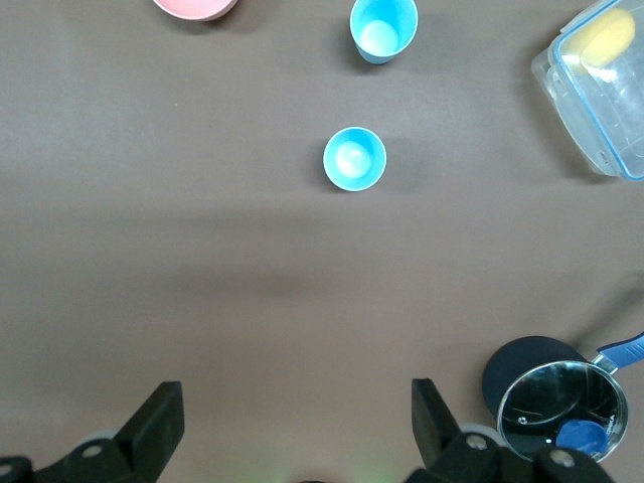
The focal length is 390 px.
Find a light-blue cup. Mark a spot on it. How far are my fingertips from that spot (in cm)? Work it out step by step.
Where the fingertips would meet: pixel (298, 384), depth ≈ 16.4 cm
Light-blue cup: pixel (383, 24), depth ≈ 51.4 cm
Ahead = object depth - fingertip depth = 51.4 - 16.4 = 35.0 cm
Right of the fingertips ≈ 9.0 cm
Down from the fingertips ≈ -35.0 cm
Total distance = √(ahead² + right² + down²) = √(35.0² + 9.0² + (-35.0)²) = 50.3 cm
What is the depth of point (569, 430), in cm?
50.5
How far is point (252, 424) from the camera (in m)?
0.65
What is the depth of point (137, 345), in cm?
63.7
